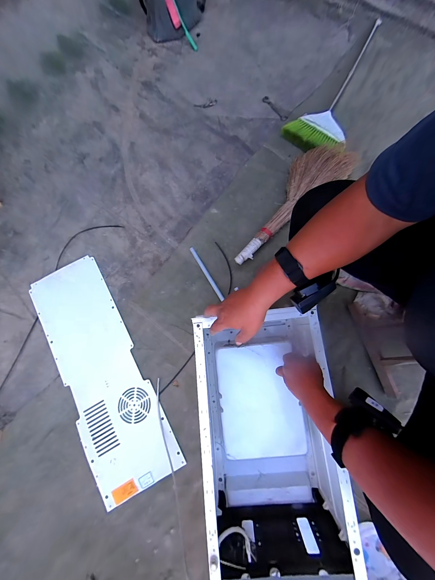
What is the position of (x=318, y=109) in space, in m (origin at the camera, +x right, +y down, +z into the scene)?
(0.441, -0.790, 0.901)

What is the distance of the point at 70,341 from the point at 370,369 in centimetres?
108.9

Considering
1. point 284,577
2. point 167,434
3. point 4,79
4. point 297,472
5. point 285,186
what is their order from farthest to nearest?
point 4,79 → point 285,186 → point 167,434 → point 297,472 → point 284,577

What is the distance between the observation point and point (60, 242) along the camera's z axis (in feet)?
2.886

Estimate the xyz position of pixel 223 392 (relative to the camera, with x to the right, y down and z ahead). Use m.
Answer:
(0.016, 0.291, 0.582)

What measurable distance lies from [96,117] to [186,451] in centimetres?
154.0

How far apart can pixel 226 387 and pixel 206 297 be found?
1.118ft

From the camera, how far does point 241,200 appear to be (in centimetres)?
85.1

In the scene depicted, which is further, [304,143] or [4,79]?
[4,79]

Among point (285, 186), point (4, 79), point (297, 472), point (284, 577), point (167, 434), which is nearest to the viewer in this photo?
point (284, 577)

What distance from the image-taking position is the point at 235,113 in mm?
914

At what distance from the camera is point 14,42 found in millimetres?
1079

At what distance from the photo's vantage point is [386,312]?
0.727 metres

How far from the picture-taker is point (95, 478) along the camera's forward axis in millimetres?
684

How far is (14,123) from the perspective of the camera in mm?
1036

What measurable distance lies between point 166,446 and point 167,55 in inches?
69.74

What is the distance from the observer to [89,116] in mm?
1047

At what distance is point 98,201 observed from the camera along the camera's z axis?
0.914 m

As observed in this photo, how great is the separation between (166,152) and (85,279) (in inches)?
26.27

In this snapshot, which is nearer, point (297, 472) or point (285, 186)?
point (297, 472)

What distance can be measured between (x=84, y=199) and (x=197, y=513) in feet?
4.144

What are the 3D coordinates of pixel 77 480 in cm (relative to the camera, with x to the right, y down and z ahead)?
(-47.4, 64.7, 69.8)

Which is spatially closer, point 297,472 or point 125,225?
point 297,472
